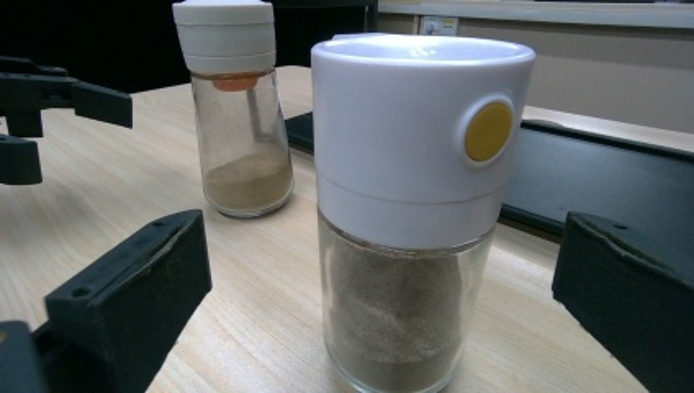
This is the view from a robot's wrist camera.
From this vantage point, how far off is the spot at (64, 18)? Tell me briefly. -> I'd say 42.7in.
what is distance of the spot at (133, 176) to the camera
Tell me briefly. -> Its depth is about 12.8in.
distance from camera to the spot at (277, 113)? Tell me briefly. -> It's 9.9in away.
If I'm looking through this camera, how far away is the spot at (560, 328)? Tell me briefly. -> 7.2in.
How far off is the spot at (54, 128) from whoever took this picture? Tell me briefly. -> Looks like 16.9in.
